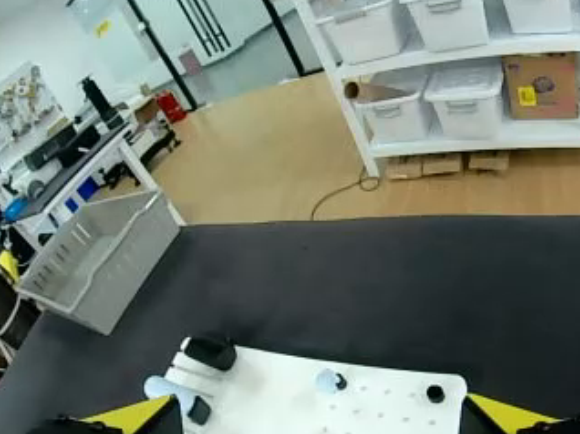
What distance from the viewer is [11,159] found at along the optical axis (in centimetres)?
341.1

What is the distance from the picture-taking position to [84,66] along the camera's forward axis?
4.035 m

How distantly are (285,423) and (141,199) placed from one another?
0.478 m

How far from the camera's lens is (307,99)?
3075mm

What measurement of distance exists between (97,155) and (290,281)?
167.3 centimetres

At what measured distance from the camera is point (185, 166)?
123.97 inches

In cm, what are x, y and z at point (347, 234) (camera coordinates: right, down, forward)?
(6.5, 1.9, 43.4)

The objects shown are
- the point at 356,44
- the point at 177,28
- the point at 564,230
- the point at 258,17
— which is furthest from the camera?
the point at 177,28

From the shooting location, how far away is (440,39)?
120.6cm

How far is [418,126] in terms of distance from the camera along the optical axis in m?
1.570

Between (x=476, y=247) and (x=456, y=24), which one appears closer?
(x=476, y=247)

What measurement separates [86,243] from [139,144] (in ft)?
9.908

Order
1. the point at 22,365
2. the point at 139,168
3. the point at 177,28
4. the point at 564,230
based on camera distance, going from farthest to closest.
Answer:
the point at 177,28, the point at 139,168, the point at 22,365, the point at 564,230

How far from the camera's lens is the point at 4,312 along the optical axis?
1.761 metres

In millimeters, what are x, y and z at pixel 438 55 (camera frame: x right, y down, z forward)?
(526, -616, 1269)

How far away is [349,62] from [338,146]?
0.807 meters

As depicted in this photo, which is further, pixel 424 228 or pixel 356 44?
pixel 356 44

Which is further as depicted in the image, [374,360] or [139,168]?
[139,168]

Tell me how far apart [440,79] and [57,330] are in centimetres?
159.3

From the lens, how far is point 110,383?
423mm

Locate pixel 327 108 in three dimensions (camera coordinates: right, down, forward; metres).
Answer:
(0.259, -0.801, 2.752)

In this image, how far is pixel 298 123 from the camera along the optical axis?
2775 mm

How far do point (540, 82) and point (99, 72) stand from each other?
466.6cm
